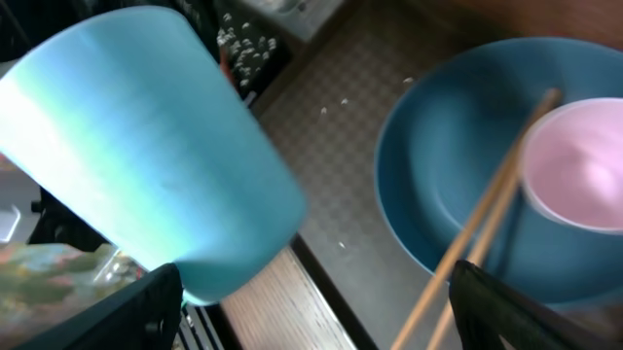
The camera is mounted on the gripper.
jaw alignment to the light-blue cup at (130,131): 4.7 centimeters left and 4.7 centimeters up.
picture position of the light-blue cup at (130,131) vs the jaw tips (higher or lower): Higher.
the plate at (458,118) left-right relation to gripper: Right.
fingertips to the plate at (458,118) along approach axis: 21.9 centimeters.
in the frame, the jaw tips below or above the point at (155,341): Above.
